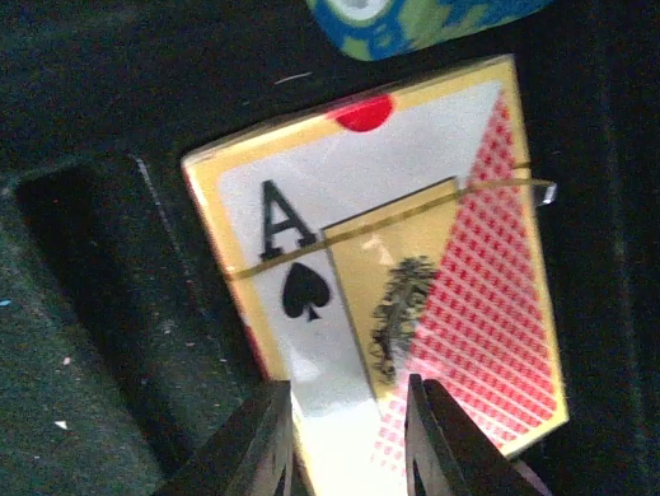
Compute the norm of the vector from the surface at <338, 191> to the surface at <590, 322>. Measure in inches. Number only.
2.7

How far does the surface at <172, 338> sit from the surface at <117, 55>? Measure in inches. Number only.
2.2

Which is nearest the camera out of the surface at <51, 158> and the surface at <172, 338>?
surface at <51, 158>

how far is the surface at <51, 158> from the surface at <380, 471> in real life
Measure in inches. Number only.
3.5

